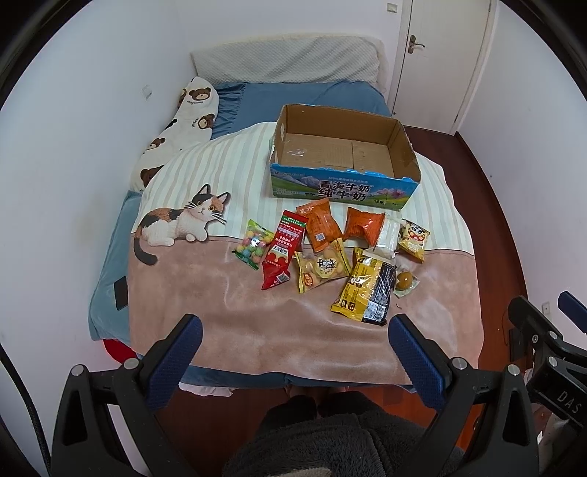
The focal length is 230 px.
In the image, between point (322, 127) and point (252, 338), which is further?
point (322, 127)

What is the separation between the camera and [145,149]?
3.080 ft

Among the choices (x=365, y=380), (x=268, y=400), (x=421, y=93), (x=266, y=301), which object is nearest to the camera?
(x=365, y=380)

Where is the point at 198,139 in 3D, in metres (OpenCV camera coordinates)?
(-0.516, -0.572, 1.045)

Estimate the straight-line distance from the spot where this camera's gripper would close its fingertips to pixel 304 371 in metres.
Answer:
0.31

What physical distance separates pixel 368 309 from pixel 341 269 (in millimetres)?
101

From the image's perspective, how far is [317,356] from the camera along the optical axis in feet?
1.26

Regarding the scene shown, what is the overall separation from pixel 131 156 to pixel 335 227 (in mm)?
1047

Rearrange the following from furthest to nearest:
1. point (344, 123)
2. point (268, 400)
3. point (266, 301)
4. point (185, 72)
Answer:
point (185, 72) > point (268, 400) > point (344, 123) > point (266, 301)

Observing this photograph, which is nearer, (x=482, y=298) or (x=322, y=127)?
(x=322, y=127)

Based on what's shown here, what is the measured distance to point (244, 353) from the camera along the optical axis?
0.39 metres

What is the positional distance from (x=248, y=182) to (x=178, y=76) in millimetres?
1397

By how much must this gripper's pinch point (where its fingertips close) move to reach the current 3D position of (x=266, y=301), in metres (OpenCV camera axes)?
(-0.053, 0.076, 0.304)

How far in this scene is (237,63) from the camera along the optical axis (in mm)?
1279

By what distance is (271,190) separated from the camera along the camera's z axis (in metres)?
0.51

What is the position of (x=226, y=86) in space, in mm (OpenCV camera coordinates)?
(-502, -1181, 1305)

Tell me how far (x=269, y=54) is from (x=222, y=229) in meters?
1.65

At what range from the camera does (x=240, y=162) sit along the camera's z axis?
538 millimetres

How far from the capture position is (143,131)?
2.938 feet

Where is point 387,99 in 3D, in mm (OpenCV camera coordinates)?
(914, -1434, 1734)

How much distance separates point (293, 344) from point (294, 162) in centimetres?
42.8

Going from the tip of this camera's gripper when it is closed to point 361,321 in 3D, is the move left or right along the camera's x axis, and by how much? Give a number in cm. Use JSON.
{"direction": "right", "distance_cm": 13.0}

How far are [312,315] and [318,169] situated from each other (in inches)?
10.92

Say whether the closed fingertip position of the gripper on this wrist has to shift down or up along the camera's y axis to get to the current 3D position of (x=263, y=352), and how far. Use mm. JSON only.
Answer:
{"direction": "down", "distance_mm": 168}

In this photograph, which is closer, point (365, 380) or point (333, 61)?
point (365, 380)

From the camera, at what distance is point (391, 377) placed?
0.34 metres

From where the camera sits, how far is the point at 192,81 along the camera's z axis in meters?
1.17
